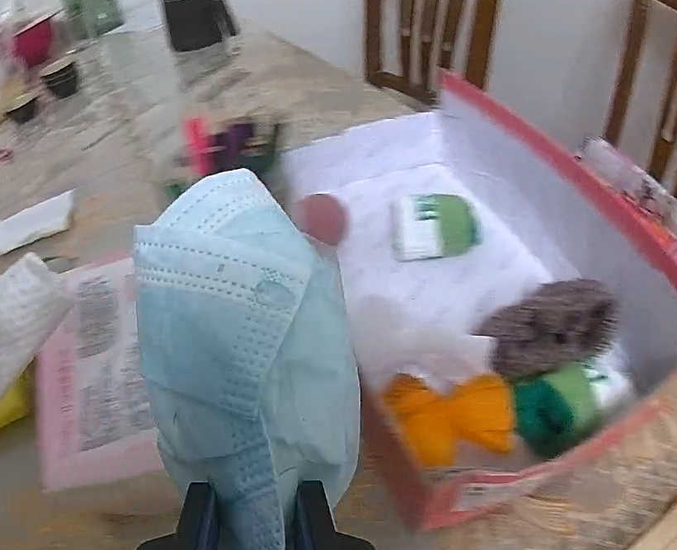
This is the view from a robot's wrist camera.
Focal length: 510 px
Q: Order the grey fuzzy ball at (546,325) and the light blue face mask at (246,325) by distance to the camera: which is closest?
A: the light blue face mask
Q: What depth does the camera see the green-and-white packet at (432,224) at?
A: ~32.6 cm
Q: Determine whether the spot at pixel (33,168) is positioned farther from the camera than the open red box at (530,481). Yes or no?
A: yes
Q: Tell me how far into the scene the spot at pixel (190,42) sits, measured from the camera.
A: ~73.9 cm
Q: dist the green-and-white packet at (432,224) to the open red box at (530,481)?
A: ~17.6 cm
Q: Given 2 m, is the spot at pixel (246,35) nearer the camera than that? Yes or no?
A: yes
